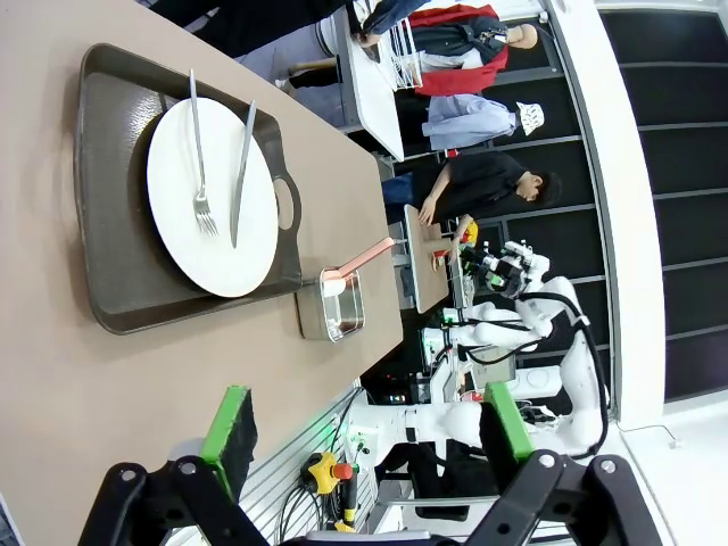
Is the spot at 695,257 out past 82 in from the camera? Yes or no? yes
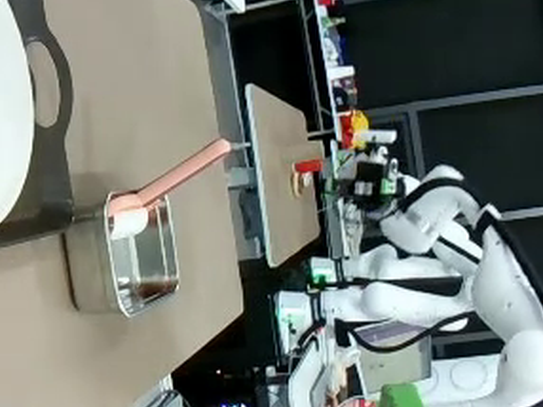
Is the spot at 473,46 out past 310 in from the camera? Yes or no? no
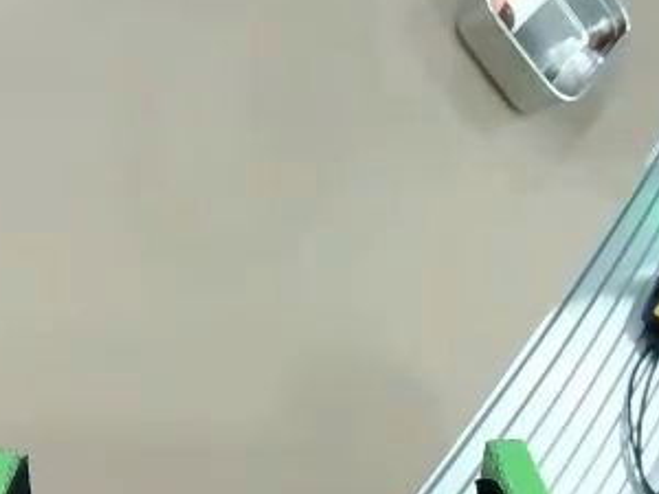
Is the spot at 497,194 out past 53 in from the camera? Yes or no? no
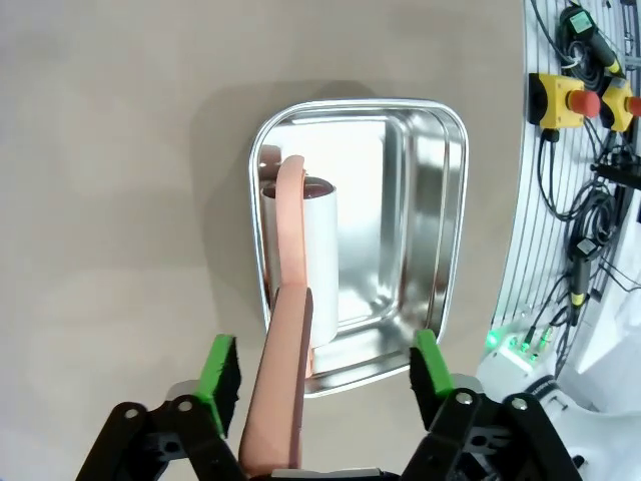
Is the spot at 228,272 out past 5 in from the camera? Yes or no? yes
